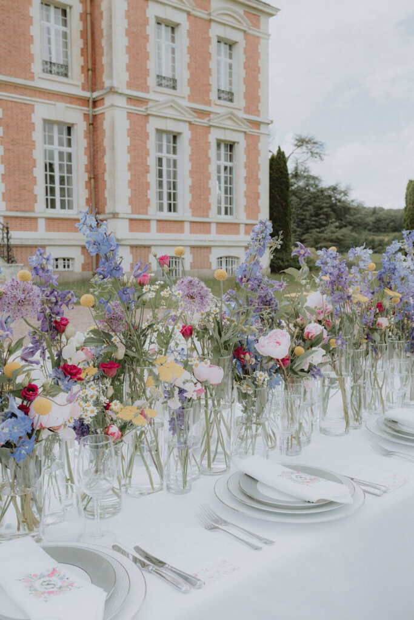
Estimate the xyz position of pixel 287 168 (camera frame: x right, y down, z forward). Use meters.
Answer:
(2.43, -4.31, 16.20)

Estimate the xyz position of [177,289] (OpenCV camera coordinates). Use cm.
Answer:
(-7, -5, 117)

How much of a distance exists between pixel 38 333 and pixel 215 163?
508 inches

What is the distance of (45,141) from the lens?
11648 millimetres

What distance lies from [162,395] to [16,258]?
10.5 m

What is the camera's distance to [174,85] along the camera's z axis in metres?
12.9

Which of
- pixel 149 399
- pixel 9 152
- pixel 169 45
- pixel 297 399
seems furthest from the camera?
pixel 169 45

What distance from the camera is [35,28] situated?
11.1m

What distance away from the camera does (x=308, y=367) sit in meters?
1.41

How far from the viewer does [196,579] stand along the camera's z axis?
83 centimetres

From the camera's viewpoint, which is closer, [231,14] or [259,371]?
[259,371]

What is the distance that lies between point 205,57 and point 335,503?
13.9 meters

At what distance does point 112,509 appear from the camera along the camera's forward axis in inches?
41.2

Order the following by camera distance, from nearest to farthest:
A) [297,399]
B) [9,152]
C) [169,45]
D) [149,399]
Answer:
[149,399]
[297,399]
[9,152]
[169,45]

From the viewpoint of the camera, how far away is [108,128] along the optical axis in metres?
11.6

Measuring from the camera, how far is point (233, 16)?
1358 cm

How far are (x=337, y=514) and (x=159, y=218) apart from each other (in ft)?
38.5

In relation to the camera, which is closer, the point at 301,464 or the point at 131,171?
the point at 301,464

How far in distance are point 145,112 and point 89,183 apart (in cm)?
206

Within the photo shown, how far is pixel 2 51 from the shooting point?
35.4 feet

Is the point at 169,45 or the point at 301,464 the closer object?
the point at 301,464

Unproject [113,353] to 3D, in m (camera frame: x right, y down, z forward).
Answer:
(-0.20, 0.09, 1.13)

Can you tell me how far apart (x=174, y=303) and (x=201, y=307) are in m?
0.06
